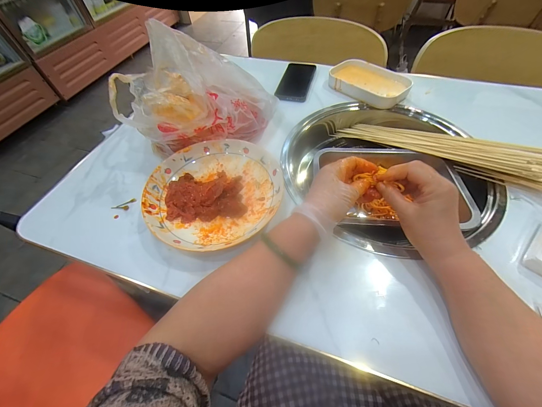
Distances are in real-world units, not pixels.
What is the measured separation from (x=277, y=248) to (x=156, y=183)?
25.7 centimetres

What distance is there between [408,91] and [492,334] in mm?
531

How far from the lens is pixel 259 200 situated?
40.6 cm

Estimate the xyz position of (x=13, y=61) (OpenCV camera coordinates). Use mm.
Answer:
(-1938, -1065, 1761)

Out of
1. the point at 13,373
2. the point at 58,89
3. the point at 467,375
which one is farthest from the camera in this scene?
the point at 58,89

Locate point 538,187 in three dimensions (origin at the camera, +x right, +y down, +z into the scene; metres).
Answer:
(0.438, -0.026, 0.391)

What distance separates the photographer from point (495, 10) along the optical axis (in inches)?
37.03

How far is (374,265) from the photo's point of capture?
0.338 meters

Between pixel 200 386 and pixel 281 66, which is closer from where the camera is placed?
pixel 200 386

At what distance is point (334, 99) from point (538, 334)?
0.541 meters

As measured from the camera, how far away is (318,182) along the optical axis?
1.083 ft

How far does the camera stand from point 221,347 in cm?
25.4

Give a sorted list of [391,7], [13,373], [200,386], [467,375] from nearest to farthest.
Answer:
[200,386]
[467,375]
[13,373]
[391,7]

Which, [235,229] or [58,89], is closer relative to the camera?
[235,229]

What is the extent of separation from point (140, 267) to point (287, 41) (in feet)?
2.566

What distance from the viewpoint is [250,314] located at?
10.47 inches

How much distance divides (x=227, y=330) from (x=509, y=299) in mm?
304

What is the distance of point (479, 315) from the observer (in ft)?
0.834

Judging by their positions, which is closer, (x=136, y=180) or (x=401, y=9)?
(x=136, y=180)

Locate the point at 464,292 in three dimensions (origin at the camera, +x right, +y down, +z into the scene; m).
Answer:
(0.218, 0.101, 0.269)

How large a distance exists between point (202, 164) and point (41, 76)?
240.8 cm

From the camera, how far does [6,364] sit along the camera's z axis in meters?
0.532

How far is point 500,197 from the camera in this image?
402mm
